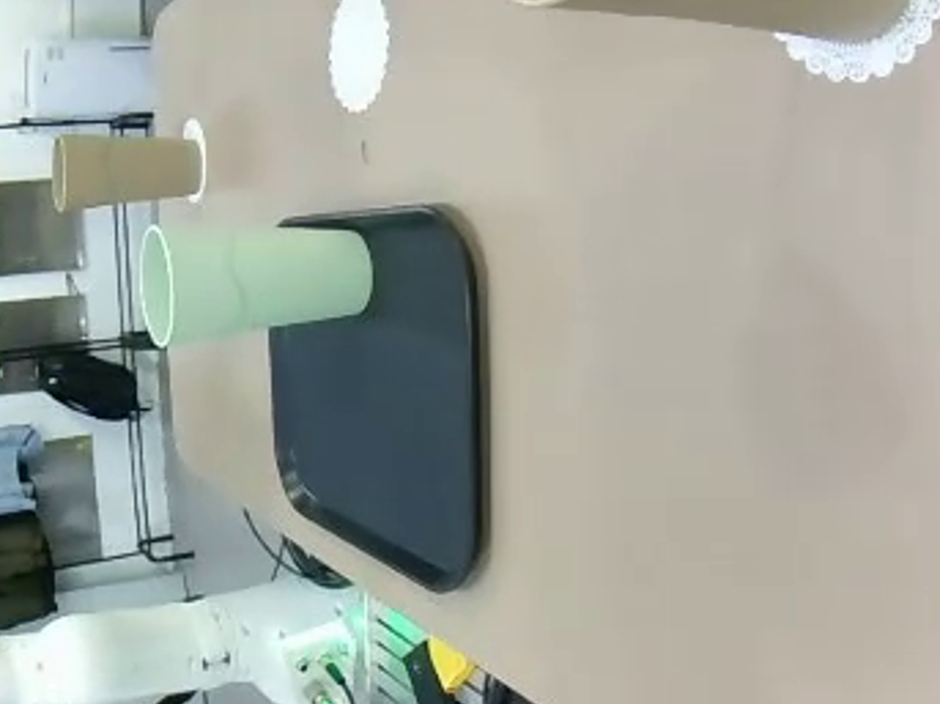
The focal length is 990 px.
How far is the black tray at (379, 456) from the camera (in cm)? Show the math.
True span ≈ 26.2 cm
Edge pixels: (373, 212), (381, 560)
Span in pixels = √((381 - 373)² + (560 - 212)²) = 348 px
Distance from the camera = focal length · true span / span in pixels = 990 · 26.2 / 348 = 74.5 cm
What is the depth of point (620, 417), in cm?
50.8
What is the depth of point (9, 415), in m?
4.301
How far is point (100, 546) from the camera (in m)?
4.557
